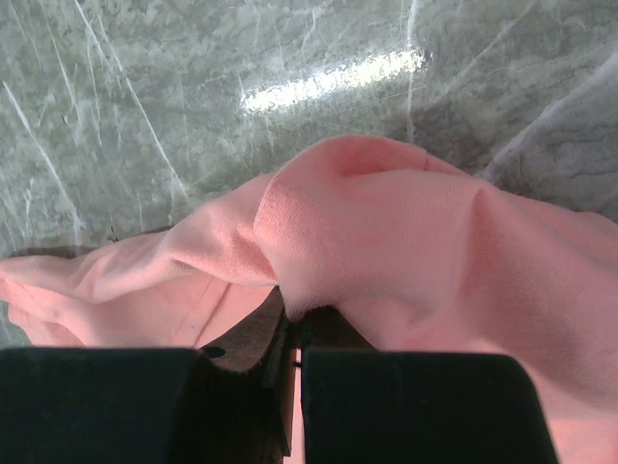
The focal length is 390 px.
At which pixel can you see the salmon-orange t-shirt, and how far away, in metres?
[388,234], 0.128 metres

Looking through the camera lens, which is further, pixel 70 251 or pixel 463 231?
pixel 70 251

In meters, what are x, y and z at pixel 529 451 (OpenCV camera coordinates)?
(0.016, 0.016, 0.028)

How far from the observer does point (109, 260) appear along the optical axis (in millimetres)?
258

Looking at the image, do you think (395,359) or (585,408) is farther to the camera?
(585,408)

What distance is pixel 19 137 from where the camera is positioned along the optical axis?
268 millimetres

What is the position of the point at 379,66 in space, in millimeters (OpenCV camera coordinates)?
(26, -61, 143)

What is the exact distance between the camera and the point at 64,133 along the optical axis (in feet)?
0.800

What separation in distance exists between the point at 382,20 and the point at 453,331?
0.384 ft

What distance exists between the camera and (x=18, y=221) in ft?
1.045

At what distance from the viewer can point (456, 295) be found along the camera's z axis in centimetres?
14.0

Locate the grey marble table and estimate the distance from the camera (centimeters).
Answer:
(140, 116), 20.9 centimeters

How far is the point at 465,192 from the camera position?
5.06 inches

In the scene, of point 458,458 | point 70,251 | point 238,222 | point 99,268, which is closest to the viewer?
point 458,458

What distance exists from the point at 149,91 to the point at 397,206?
14.5 cm

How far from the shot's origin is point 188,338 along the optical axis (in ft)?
0.880

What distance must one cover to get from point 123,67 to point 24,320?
1.026ft

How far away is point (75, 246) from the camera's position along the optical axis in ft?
0.965

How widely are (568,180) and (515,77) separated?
0.130 ft
